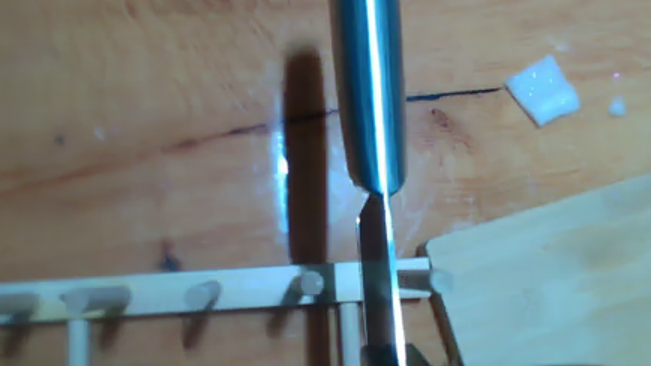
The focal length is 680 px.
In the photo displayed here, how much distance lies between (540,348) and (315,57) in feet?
0.61

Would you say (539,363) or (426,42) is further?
(426,42)

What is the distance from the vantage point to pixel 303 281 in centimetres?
32.1

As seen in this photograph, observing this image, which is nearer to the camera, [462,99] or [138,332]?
[138,332]

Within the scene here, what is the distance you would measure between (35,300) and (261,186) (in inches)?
4.83

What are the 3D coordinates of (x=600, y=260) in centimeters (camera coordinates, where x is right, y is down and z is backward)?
(13.4, 3.8, -34.4)

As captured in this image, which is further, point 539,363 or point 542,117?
point 542,117

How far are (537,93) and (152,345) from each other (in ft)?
0.79

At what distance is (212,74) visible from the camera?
0.36m

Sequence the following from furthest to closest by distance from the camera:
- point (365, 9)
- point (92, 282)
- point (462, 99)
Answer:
point (462, 99)
point (92, 282)
point (365, 9)

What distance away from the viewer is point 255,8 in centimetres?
36.8

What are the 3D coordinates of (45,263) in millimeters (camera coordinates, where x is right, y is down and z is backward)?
(-140, 40, -331)

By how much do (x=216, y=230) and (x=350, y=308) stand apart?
0.08 meters

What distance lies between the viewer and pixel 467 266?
33.6 cm

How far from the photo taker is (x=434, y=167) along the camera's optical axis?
361 mm

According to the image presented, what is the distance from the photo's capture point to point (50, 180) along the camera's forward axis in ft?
1.11

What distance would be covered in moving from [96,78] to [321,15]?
0.12 m

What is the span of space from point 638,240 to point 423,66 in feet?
0.45

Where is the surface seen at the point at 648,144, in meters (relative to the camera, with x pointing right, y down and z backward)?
(0.170, -0.020, -0.375)

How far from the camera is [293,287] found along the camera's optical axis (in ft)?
1.06

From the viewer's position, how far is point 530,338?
333 mm

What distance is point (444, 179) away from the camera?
0.36 meters

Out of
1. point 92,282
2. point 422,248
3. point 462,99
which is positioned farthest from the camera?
point 462,99
